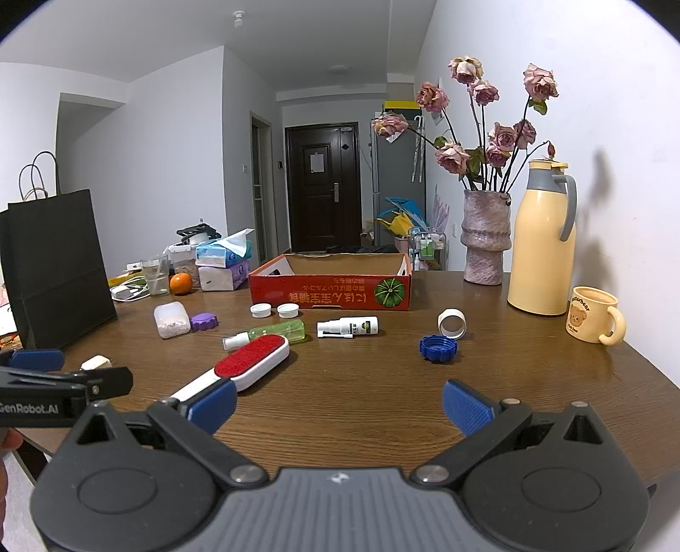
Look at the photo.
1. please estimate depth for the surface at (232, 57)
(in m) Just the number.
2.46
2. Which of the surface at (318, 212) and the surface at (356, 543) is at the front, depth-wise?
surface at (356, 543)
3. I'm wondering how far the surface at (232, 57) is from the surface at (352, 216). (in m) Just the number.
3.04
4. what is distance between the surface at (356, 543) and the surface at (425, 376)
(in m) Just the number.
0.37
5. The surface at (425, 376) vs the surface at (506, 526), which is nearer the lens?
surface at (506, 526)
